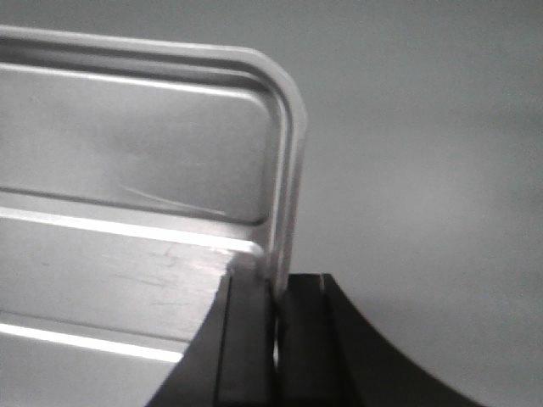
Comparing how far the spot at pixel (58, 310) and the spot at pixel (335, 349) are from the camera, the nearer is the spot at pixel (335, 349).
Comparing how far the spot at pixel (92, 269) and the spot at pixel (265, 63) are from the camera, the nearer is the spot at pixel (265, 63).
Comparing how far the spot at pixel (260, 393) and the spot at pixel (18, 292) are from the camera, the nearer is the spot at pixel (260, 393).
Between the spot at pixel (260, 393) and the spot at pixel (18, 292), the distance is 4 inches.
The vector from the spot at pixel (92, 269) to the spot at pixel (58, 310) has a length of 1 inch.
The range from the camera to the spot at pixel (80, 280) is 5 inches.
